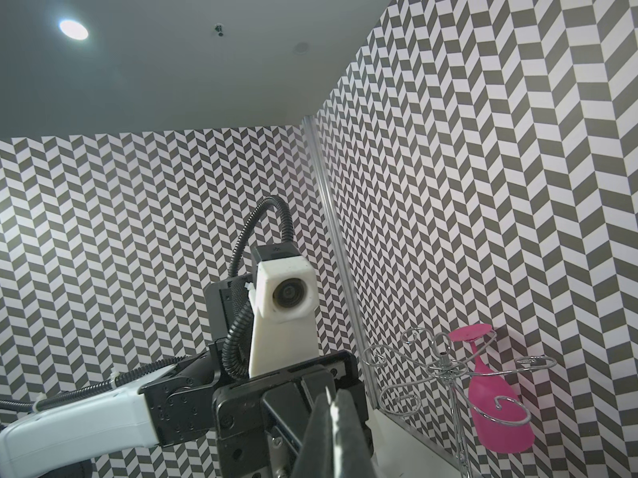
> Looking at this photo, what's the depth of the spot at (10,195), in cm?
I'd estimate 61.5 cm.
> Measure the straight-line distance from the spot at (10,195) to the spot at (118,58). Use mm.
approx 416 mm
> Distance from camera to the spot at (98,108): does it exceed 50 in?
no
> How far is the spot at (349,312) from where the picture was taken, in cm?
Roughly 89.4 cm from the viewpoint.
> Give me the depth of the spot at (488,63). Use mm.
It's roughly 401 mm from the lens.
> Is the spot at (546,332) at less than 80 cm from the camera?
yes
